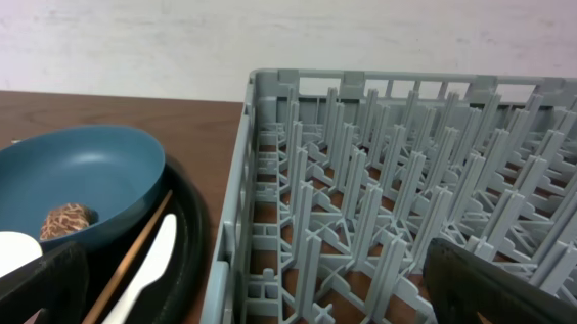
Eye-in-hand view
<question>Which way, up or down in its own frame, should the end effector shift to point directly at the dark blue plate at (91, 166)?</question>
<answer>Down.</answer>
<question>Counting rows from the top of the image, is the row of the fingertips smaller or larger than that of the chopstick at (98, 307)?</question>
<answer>Smaller.</answer>
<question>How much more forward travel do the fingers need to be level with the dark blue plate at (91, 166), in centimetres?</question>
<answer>Approx. 29.1 cm.</answer>
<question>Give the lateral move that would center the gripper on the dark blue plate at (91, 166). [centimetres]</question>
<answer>Left 20.6 cm.</answer>
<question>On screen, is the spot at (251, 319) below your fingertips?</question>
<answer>Yes.</answer>
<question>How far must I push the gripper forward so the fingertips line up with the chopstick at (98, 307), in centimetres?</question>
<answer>Approx. 10.9 cm.</answer>
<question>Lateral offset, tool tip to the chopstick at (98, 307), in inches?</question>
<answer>Left 4.8 in.</answer>
